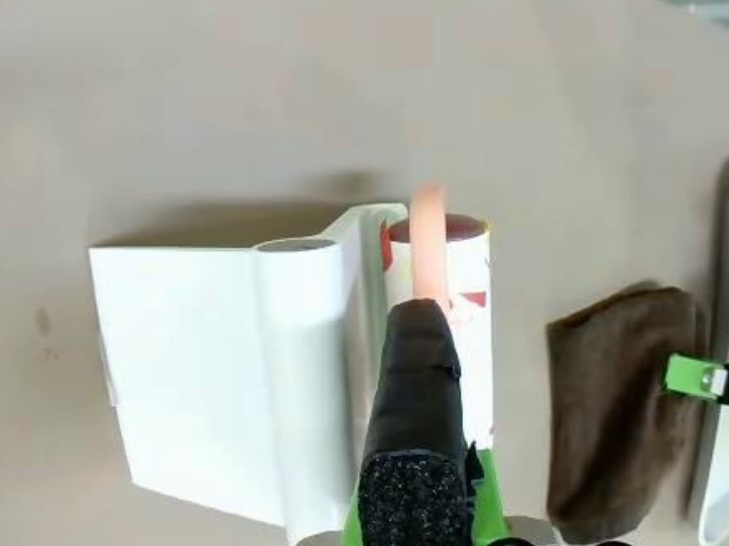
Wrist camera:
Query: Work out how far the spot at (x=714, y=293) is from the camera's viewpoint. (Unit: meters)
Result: 0.440 m
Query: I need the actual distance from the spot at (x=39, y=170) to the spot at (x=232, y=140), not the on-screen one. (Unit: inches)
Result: 3.1 in
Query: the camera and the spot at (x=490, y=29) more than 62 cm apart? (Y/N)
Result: N
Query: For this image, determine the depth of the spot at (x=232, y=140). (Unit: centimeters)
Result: 24.2 cm
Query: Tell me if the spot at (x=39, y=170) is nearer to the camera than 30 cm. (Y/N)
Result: Y
